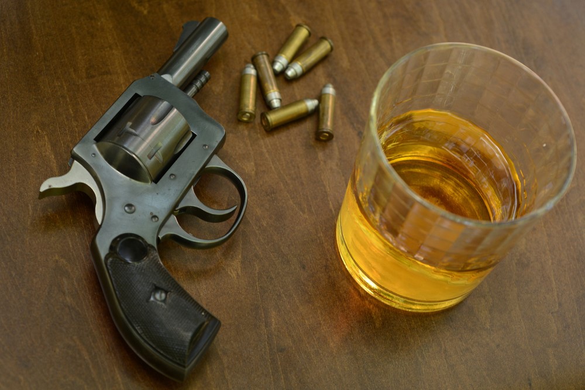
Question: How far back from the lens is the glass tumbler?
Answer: That's 47.0 centimetres.

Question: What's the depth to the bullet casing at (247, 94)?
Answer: It's roughly 51.2 centimetres from the lens.

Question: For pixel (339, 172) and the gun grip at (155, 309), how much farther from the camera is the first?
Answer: Looks like 7.4 centimetres.

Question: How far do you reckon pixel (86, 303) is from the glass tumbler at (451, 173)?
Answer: My estimate is 19.2 centimetres.

